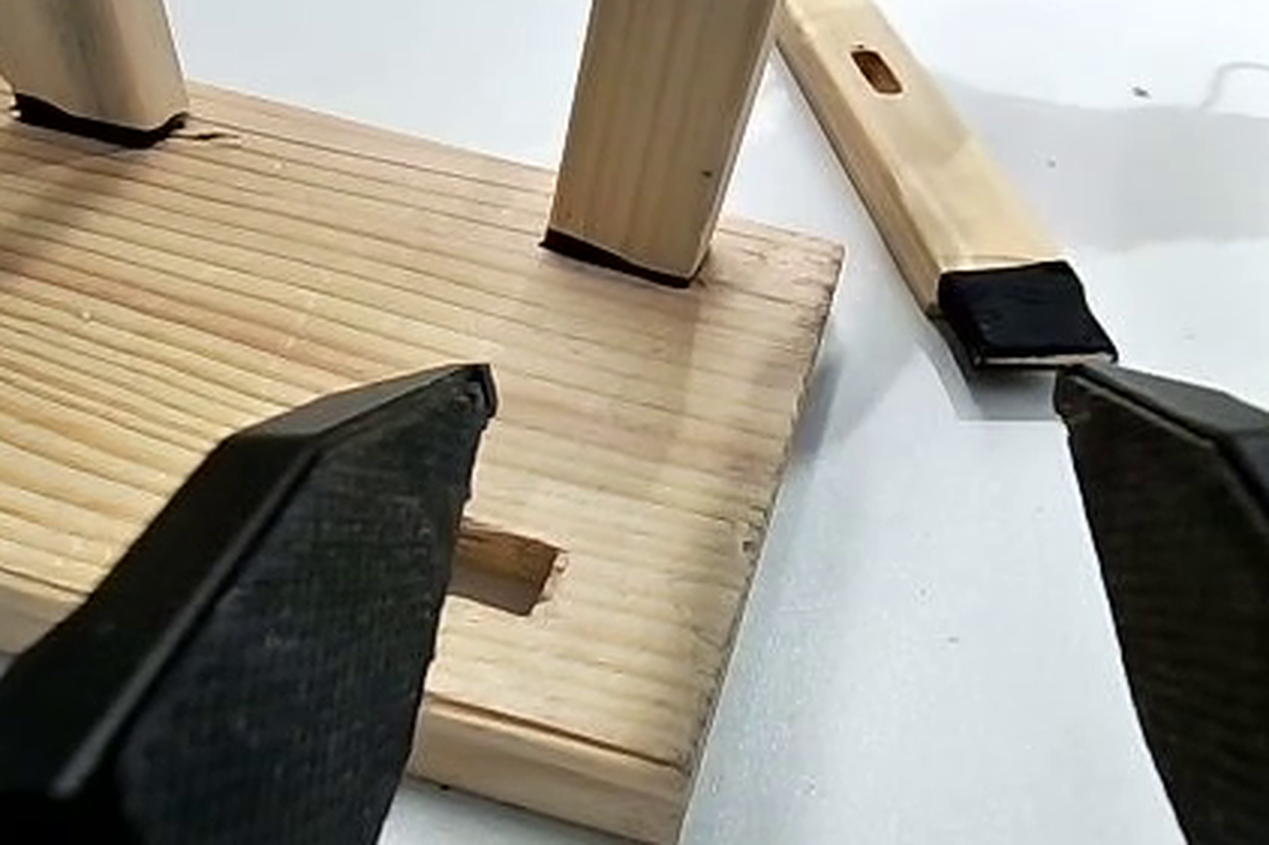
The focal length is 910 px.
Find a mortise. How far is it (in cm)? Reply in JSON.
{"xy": [500, 569], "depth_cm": 16.3}
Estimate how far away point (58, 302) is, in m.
0.188
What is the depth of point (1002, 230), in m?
0.263
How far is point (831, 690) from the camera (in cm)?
17.7
